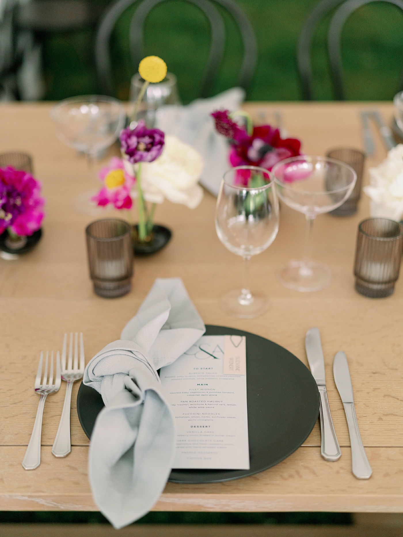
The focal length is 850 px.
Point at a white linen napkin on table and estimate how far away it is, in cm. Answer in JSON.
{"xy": [139, 403], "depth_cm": 92.7}
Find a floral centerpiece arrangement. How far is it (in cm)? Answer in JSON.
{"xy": [150, 165], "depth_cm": 122.5}
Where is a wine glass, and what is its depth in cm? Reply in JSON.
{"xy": [246, 229], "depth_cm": 113.3}
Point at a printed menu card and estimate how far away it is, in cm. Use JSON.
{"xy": [210, 403], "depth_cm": 100.2}
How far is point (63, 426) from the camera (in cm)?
97.9
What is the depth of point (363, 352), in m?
1.10
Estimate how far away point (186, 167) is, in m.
1.24
